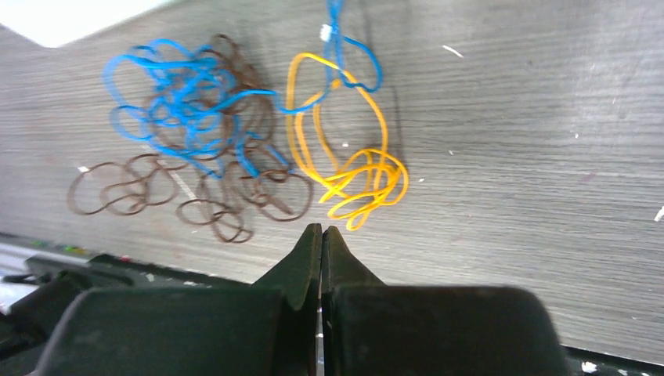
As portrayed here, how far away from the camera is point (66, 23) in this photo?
20.2cm

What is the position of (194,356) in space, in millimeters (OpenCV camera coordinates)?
(-12, 15, 30)

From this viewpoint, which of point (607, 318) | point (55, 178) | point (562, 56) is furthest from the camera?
point (55, 178)

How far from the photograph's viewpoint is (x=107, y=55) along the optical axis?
0.25 m

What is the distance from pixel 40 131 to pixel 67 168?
0.04 meters

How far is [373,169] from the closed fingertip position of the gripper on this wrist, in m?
0.07

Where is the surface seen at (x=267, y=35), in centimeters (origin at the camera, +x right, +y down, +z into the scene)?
(-3.5, -9.0, 19.4)

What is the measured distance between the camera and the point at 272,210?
0.820 ft

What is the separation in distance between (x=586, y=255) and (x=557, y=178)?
48mm

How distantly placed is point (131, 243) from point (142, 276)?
0.143 ft

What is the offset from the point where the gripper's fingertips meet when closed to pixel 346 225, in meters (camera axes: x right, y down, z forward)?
(0.016, 0.004, 0.080)

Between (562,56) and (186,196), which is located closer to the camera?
(562,56)

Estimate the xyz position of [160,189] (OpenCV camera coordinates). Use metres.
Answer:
(-0.145, -0.002, 0.291)

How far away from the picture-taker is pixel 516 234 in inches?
7.43

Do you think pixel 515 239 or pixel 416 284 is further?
pixel 416 284

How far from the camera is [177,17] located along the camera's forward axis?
0.21 metres

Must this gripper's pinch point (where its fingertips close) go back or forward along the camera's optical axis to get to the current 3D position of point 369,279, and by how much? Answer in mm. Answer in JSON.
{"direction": "back", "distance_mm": 63}

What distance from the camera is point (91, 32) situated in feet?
0.69

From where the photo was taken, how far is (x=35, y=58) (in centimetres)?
27.9

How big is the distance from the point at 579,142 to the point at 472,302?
0.544 feet

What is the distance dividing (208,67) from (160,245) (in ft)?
0.68

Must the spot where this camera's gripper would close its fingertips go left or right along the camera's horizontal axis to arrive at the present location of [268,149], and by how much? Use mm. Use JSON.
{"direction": "left", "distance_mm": 36}

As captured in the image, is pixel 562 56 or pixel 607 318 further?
pixel 607 318

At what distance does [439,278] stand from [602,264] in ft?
0.28

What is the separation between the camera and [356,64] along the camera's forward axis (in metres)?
0.18

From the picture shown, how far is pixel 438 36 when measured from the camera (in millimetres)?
162

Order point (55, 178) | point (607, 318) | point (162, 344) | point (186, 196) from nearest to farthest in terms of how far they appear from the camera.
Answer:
point (162, 344)
point (607, 318)
point (186, 196)
point (55, 178)
